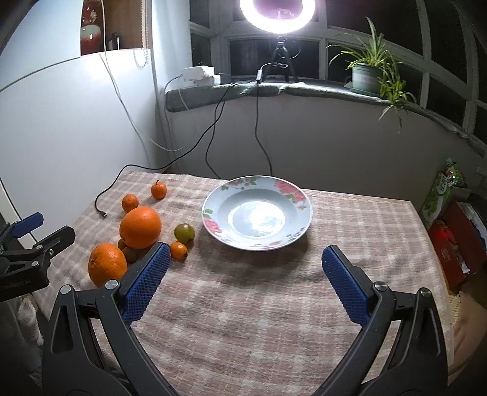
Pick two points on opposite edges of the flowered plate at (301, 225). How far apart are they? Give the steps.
Actual size ≈ 17.8 cm
Edges: (201, 213), (312, 213)
Apparent size = 312 - 201 = 111 px
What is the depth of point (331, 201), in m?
0.354
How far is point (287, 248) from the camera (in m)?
0.270
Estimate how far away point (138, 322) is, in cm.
16.8
